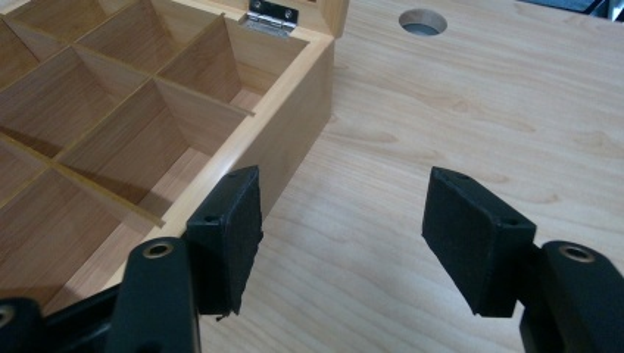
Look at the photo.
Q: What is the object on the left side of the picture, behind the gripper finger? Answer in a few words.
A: a wooden box with compartments
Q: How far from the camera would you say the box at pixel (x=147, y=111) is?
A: Roughly 19.2 centimeters.
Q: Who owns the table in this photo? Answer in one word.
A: Unknown
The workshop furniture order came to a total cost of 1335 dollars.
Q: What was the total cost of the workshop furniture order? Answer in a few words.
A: 1335 dollars
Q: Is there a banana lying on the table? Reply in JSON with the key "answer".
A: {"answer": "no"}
